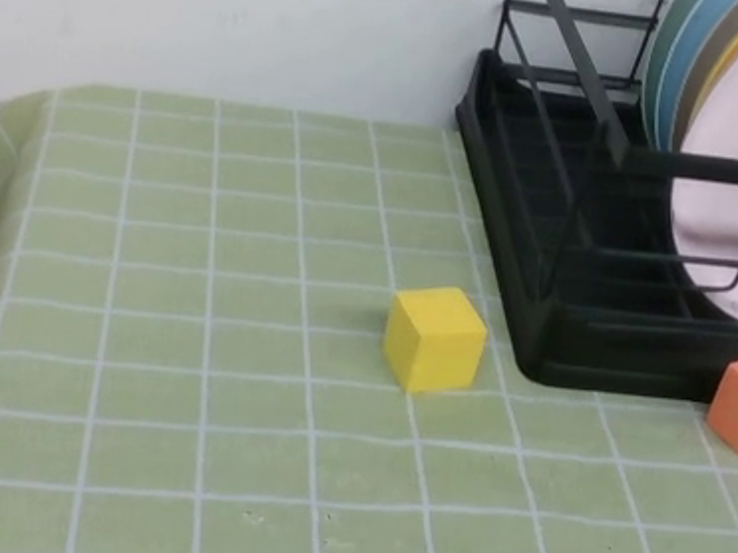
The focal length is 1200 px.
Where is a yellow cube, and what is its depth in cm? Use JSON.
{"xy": [434, 343], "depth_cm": 57.7}
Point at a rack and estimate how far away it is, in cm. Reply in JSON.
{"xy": [601, 303], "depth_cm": 63.5}
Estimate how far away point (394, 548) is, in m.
0.510
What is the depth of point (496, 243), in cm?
70.8
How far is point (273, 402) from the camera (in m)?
0.575
